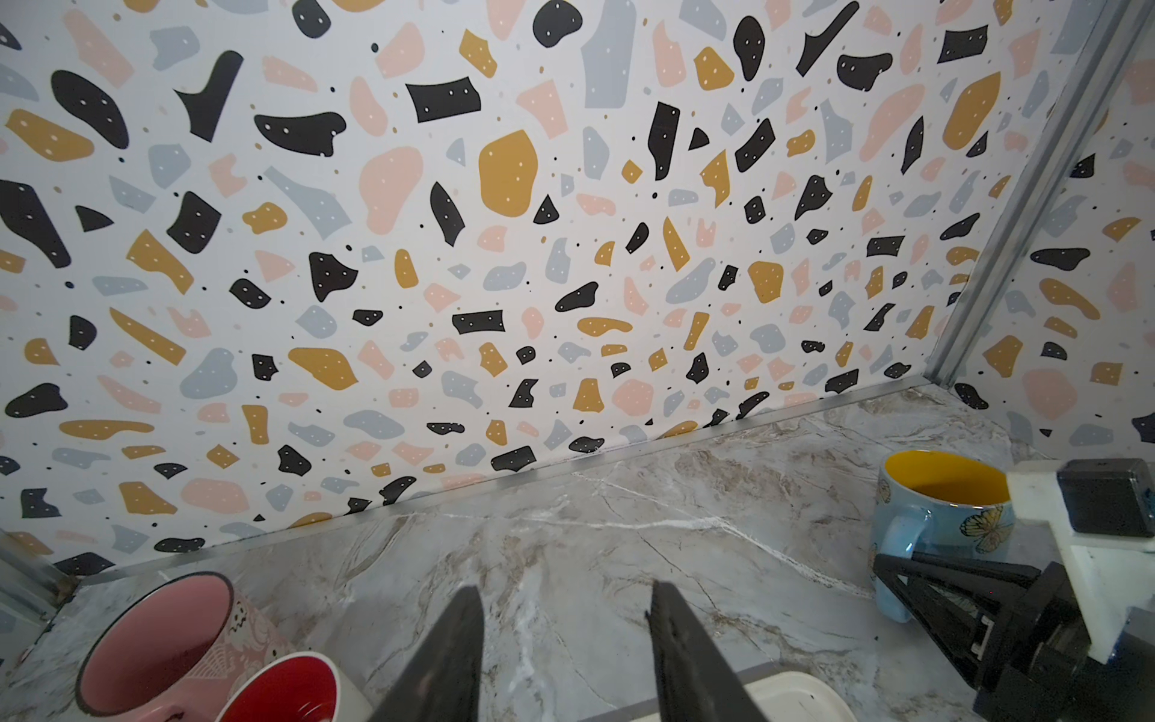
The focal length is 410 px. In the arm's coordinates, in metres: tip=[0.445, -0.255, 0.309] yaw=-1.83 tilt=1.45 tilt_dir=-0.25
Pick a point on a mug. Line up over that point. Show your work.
Mug: at (944, 512)
Where the gripper would land: below the picture
Error right in the picture ≈ 0.271 m
Error up in the picture ≈ 0.146 m
Picture right, in the arm's axes = (cos(yaw), sin(yaw)) = (cos(-1.83), sin(-1.83)) = (-0.256, -0.967)
Picture up, in the arm's axes = (-sin(yaw), cos(yaw)) = (0.967, -0.256)
Move = error right × picture right + error up × picture up = 0.271 × (-0.256, -0.967) + 0.146 × (0.967, -0.256) = (0.072, -0.299) m
New position = tip + move = (0.445, -0.255) + (0.072, -0.299) = (0.517, -0.554) m
Length of the move = √(0.072² + (-0.299)²) = 0.308 m
Lined up already (within 0.02 m)? 0.308 ≥ 0.02, so no
